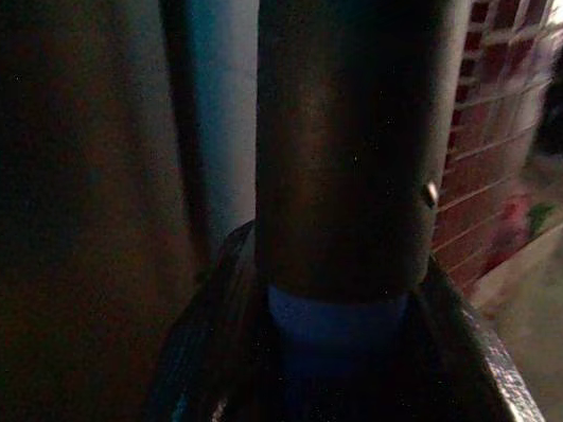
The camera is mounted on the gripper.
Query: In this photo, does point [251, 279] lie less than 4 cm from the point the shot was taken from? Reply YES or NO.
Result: NO
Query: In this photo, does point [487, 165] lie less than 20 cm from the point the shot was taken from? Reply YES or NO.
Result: NO
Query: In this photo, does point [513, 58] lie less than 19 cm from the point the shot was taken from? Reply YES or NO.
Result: NO
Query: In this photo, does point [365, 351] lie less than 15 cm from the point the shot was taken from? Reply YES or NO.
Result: YES
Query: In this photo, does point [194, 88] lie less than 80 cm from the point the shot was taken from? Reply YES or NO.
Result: YES
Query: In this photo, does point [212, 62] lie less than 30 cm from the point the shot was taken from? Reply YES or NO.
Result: NO
